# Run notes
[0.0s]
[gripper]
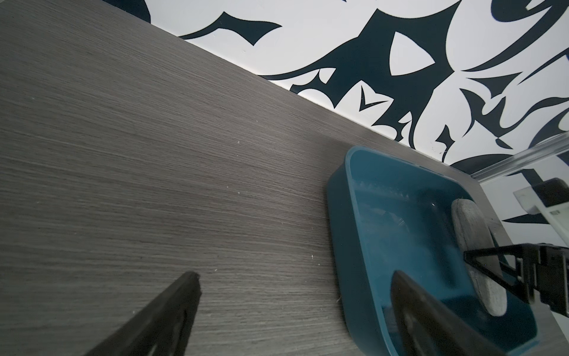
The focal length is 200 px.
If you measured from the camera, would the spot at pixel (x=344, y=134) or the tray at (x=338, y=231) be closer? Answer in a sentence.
When the spot at pixel (x=344, y=134) and the tray at (x=338, y=231) are compared by distance to the camera, the closer is the tray at (x=338, y=231).
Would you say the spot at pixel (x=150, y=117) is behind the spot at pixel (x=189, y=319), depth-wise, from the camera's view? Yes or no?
yes
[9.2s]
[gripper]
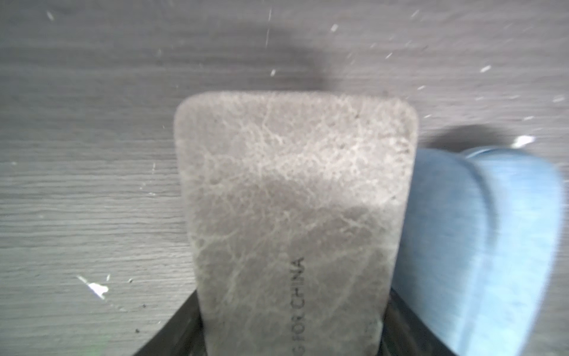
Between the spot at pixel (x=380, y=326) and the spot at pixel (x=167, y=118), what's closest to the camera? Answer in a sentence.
Measured from the camera, the closer of the spot at pixel (x=380, y=326) and the spot at pixel (x=167, y=118) is the spot at pixel (x=380, y=326).
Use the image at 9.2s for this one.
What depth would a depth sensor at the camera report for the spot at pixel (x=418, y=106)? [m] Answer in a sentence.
Measured from the camera, the spot at pixel (x=418, y=106) is 0.108 m away.
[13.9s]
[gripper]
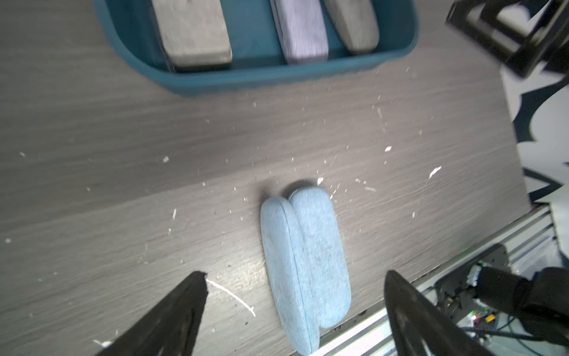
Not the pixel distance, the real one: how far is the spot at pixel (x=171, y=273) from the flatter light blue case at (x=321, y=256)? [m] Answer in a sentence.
In the real scene, the spot at pixel (x=171, y=273) and the flatter light blue case at (x=321, y=256) are separated by 0.169 m, point to point.
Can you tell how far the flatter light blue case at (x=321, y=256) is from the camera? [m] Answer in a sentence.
The z-distance from the camera to the flatter light blue case at (x=321, y=256) is 0.240 m.
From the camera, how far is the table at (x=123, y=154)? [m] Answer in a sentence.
The estimated depth of the table at (x=123, y=154) from the camera is 0.210 m.
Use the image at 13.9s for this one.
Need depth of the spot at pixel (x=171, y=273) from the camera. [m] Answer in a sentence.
The camera is separated from the spot at pixel (x=171, y=273) by 0.217 m.
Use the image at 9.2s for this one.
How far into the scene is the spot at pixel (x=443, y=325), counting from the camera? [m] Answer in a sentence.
Along the camera's viewing axis, the spot at pixel (x=443, y=325) is 0.075 m out.
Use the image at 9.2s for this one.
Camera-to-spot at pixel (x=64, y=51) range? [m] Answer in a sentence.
Looking through the camera, the spot at pixel (x=64, y=51) is about 0.094 m away.
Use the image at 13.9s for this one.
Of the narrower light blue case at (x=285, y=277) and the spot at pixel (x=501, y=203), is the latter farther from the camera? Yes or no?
yes
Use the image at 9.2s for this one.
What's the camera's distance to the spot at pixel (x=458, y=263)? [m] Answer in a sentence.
The distance from the camera to the spot at pixel (x=458, y=263) is 0.072 m.
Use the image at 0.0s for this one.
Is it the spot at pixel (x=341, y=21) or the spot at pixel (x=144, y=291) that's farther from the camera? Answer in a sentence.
From the camera's viewpoint, the farther of the spot at pixel (x=341, y=21) and the spot at pixel (x=144, y=291) is the spot at pixel (x=341, y=21).
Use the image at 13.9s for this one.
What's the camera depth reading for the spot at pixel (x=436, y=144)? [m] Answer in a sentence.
Looking through the camera, the spot at pixel (x=436, y=144) is about 0.374 m away.
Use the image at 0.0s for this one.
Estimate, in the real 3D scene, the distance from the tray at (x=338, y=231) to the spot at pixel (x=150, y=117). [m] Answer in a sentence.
The distance separating the tray at (x=338, y=231) and the spot at pixel (x=150, y=117) is roughly 0.269 m.
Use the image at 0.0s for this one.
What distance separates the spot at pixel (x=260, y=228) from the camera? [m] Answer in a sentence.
The depth of the spot at pixel (x=260, y=228) is 0.243 m.
